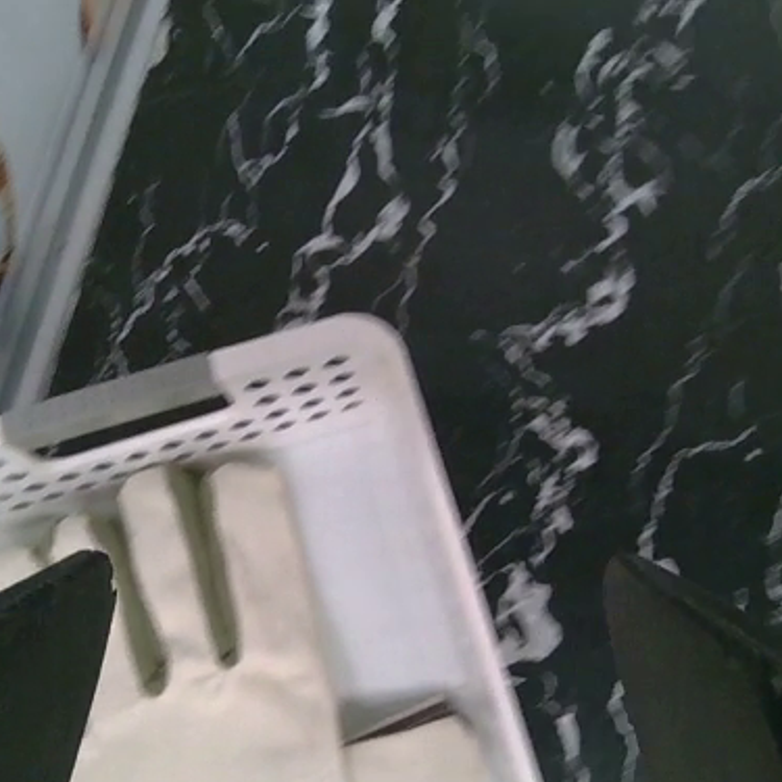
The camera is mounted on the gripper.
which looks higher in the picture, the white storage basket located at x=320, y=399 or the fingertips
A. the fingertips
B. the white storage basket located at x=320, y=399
B. the white storage basket located at x=320, y=399
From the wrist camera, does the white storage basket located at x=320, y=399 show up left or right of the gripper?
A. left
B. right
A. left
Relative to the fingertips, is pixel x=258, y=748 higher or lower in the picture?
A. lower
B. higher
A. lower
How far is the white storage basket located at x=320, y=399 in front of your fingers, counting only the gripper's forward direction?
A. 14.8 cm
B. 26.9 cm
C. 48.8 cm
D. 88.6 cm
A. 14.8 cm
